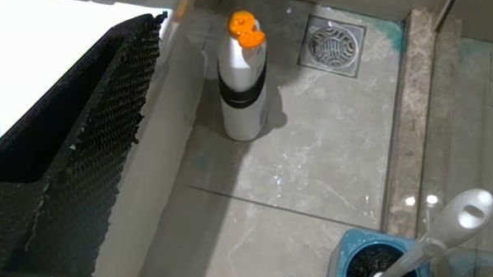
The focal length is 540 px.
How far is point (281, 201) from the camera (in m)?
0.760
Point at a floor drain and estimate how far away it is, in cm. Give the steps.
Position in the image: (332, 45)
Opposite edges: (302, 40), (361, 52)
Span in the image = sqrt((361 - 302)^2 + (52 - 40)^2) = 60 px
Physical span ≈ 9.9 cm
Distance = focal length * physical span / span in the image = 540 * 9.9 / 60 = 89.1 cm
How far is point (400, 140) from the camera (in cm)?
77.6
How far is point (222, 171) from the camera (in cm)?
77.1
